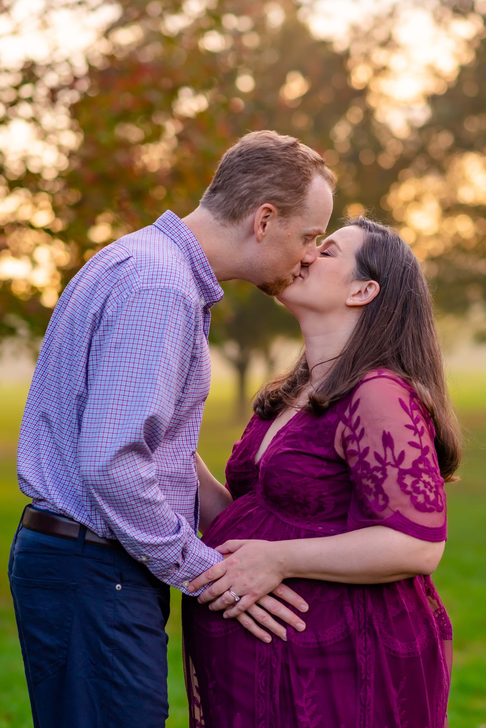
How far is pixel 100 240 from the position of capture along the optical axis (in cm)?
659

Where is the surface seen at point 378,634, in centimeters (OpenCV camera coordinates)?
(44, 89, 232)

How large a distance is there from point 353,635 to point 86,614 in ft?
2.83

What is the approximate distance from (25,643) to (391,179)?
607 inches

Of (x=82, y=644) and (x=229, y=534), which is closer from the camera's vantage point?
(x=82, y=644)

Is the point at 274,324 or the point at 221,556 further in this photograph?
the point at 274,324

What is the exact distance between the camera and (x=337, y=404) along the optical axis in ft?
8.04

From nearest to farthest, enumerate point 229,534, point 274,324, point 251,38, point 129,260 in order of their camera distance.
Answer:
point 129,260, point 229,534, point 251,38, point 274,324

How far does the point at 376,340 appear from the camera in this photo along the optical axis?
8.52 feet

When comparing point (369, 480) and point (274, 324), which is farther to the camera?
point (274, 324)

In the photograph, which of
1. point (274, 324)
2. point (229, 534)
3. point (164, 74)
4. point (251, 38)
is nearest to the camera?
point (229, 534)

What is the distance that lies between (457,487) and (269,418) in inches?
520

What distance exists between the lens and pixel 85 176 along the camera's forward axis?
642 centimetres

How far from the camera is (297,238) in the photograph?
8.64ft

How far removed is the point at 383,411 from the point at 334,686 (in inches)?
35.6

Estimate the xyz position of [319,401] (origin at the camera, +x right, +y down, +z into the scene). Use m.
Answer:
(0.27, 0.13, 2.47)

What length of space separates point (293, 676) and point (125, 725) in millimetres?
554

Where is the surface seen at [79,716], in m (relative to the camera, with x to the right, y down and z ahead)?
(-0.51, 1.10, 2.21)

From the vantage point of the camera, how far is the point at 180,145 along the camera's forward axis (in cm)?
727

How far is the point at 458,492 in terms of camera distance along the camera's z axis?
47.3 feet

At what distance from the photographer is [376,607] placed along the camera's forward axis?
2.37 metres

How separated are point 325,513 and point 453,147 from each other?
15.1 meters

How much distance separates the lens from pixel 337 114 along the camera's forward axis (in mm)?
15836
